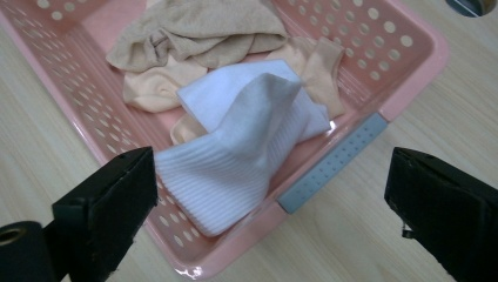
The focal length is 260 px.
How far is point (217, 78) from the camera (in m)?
0.217
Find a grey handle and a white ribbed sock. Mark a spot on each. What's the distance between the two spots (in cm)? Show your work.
Grey handle: pixel (332, 162), depth ≈ 14.3 cm
White ribbed sock: pixel (235, 159), depth ≈ 15.0 cm
Offset in the image plane ≈ 5.5 cm
Depth offset = 15.0 - 14.3 = 0.7 cm
Distance = √(offset in the image plane² + depth offset²) = √(5.5² + 0.7²) = 5.5 cm
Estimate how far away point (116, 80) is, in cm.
25.4
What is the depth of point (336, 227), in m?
0.214
